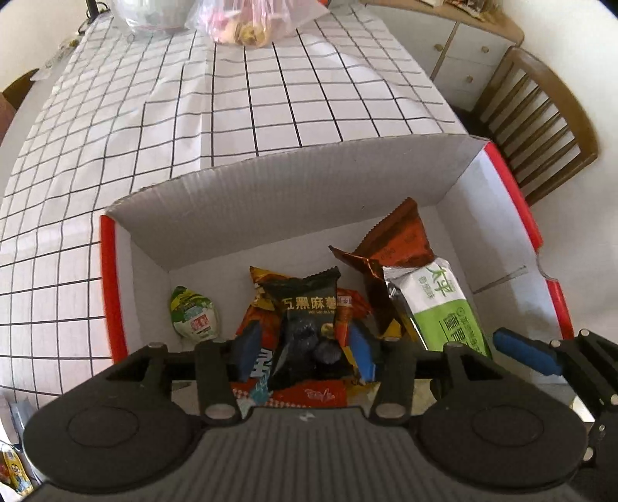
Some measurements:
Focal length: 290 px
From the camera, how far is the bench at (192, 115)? 11.7 inches
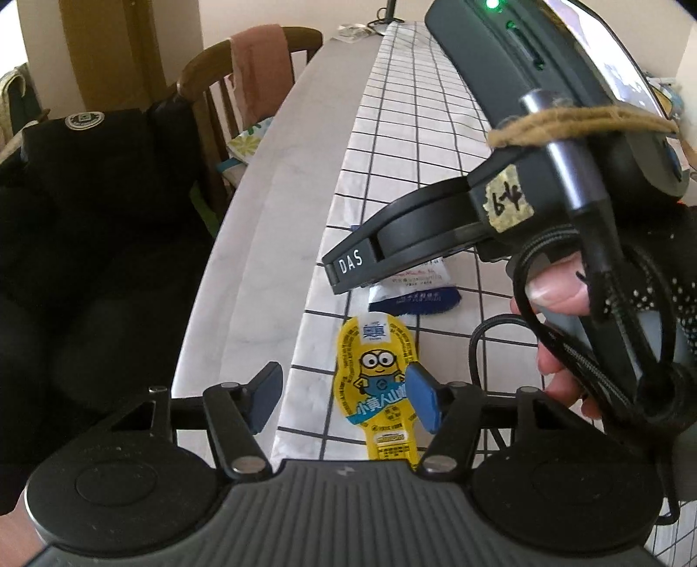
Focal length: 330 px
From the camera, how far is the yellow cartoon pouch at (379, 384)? 6.7 inches
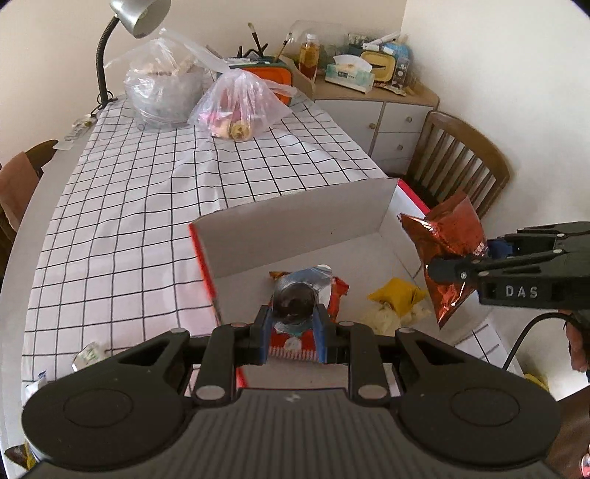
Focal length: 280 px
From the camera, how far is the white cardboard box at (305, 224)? 13.5 inches
